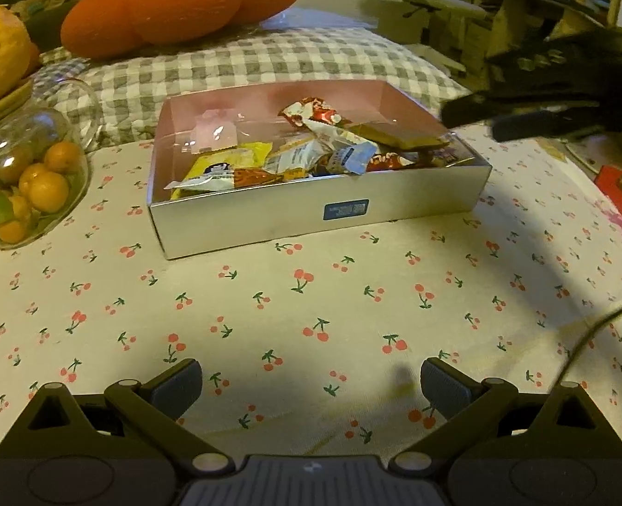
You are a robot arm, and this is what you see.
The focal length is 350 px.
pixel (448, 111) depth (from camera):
18.2 centimetres
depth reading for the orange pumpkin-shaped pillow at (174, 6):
28.3 centimetres
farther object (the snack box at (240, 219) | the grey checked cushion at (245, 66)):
the grey checked cushion
